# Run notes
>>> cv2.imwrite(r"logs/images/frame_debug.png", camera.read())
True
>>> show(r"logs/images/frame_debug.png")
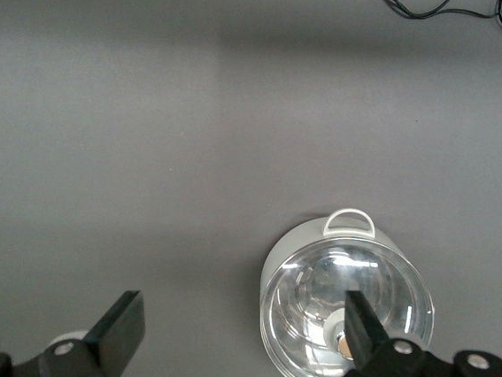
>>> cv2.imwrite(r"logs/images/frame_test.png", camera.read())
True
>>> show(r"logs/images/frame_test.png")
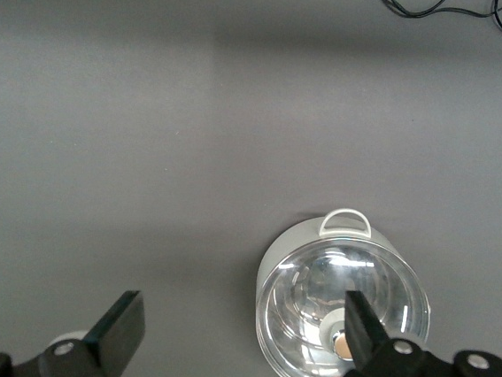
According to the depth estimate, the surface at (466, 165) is 0.558 metres from the camera.
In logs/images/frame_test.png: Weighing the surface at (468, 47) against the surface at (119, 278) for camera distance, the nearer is the surface at (468, 47).
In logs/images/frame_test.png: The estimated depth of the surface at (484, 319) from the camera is 0.591 metres.
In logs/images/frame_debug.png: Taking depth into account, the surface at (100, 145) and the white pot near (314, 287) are 0.440 metres apart.
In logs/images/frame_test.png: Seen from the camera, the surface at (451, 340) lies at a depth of 0.600 metres.
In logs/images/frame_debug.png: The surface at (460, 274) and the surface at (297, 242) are 0.316 metres apart.
